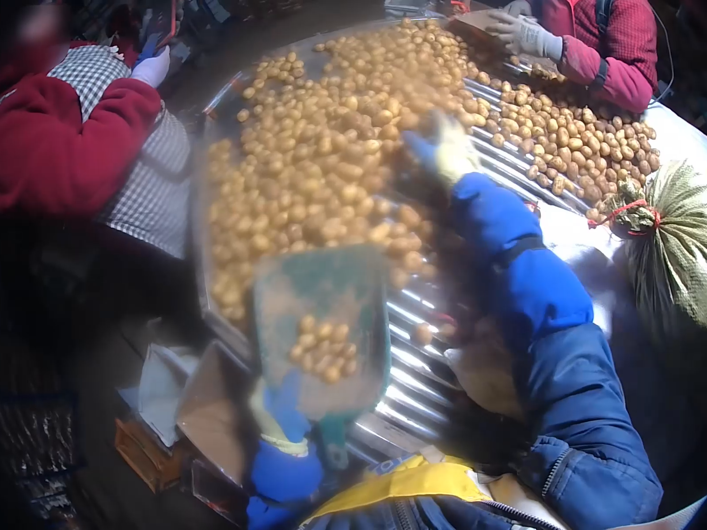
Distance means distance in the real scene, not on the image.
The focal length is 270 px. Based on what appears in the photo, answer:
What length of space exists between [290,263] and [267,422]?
228mm

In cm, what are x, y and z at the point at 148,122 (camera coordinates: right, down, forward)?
(-36.1, -24.6, 32.2)

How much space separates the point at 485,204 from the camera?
300mm

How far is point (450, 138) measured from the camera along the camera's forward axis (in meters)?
0.378

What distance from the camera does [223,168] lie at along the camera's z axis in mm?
523

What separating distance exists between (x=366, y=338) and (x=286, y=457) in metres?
0.211

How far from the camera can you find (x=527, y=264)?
0.810 feet

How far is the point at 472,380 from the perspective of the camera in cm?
34.6

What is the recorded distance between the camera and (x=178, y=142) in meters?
0.498

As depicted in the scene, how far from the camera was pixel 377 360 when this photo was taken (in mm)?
357

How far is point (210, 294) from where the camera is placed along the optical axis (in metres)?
0.464

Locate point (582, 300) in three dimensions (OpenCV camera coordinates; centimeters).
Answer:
(23.2, 3.7, 20.2)

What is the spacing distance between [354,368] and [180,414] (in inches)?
16.99

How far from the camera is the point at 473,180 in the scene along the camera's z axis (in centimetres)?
32.7

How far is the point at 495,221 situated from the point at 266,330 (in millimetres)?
340

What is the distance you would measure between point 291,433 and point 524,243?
385 millimetres

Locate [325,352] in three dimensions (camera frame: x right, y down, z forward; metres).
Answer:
(-0.042, 0.130, 0.387)
